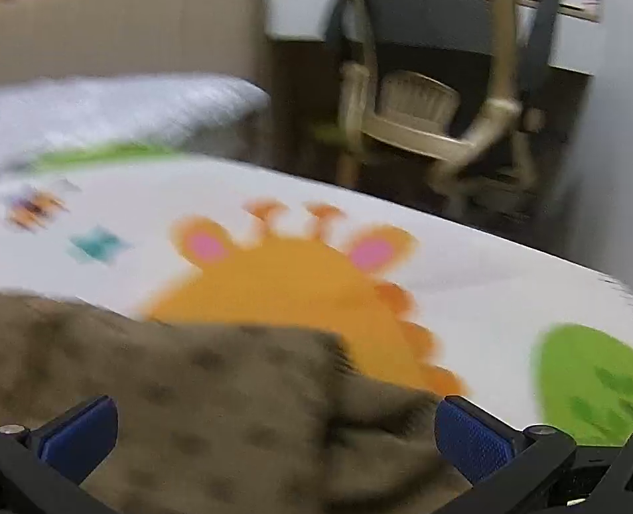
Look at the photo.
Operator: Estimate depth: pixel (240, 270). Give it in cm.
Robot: 34.6 cm
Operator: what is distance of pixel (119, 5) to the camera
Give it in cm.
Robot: 124.5 cm
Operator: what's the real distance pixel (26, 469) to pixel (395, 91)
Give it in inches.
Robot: 47.1 in
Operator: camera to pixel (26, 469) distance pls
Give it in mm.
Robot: 67 mm
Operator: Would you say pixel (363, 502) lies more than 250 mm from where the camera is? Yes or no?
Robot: No
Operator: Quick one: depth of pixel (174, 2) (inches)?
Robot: 48.3 in
